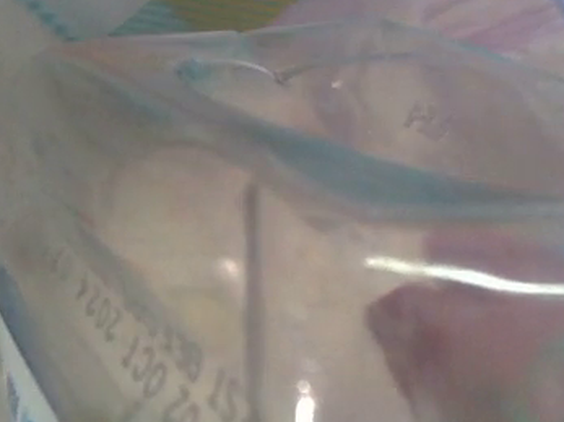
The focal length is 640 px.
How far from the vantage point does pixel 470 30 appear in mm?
376

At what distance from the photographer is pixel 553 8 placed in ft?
1.19

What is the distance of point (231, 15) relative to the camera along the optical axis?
1.460ft

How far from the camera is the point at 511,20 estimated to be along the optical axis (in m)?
0.37

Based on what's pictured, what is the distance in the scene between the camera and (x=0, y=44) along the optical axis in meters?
0.43

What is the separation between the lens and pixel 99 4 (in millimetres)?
466
